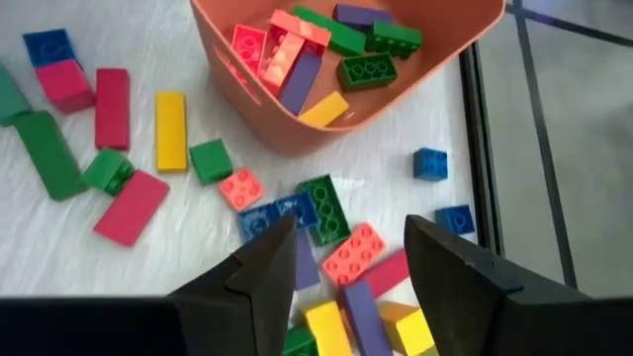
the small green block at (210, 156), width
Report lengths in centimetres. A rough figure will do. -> Approximately 3 cm.
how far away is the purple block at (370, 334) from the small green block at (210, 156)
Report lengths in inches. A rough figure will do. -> Approximately 8 in.
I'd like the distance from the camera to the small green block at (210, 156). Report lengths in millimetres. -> Approximately 283 mm.
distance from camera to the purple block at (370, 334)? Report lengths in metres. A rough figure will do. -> Approximately 0.27 m.
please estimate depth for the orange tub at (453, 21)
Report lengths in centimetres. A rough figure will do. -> Approximately 34 cm.
